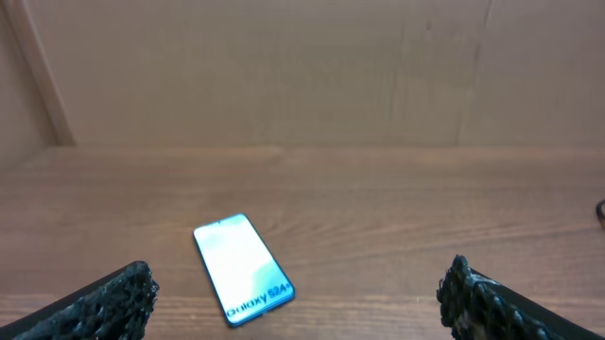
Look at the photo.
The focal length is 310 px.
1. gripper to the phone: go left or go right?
left
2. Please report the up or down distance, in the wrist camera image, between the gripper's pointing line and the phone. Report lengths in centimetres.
18.4 down
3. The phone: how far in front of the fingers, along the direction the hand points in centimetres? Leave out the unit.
17.5
